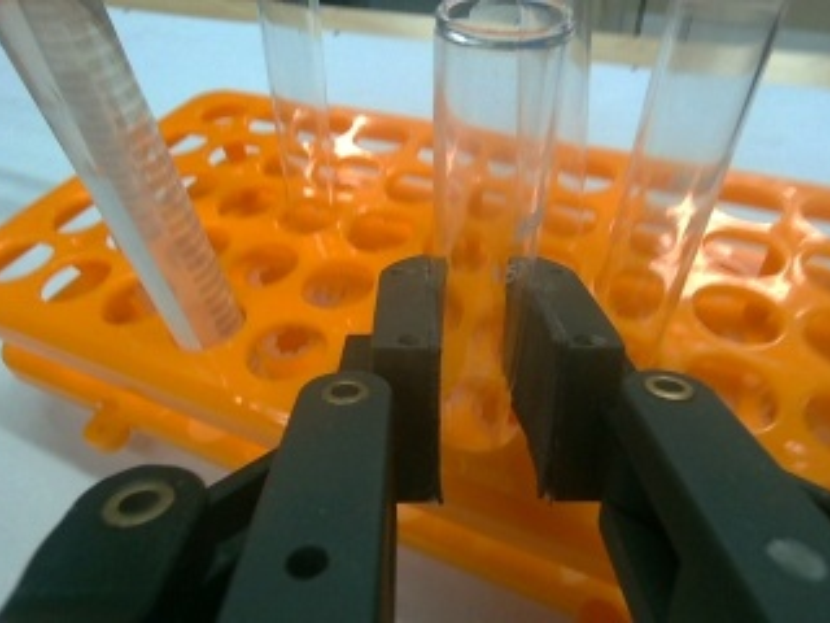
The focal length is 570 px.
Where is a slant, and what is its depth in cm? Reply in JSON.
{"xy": [110, 167], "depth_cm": 10.0}
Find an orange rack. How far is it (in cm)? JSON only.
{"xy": [818, 338], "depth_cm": 12.1}
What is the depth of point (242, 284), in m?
0.142
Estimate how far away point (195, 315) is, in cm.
12.4
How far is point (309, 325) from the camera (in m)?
0.130
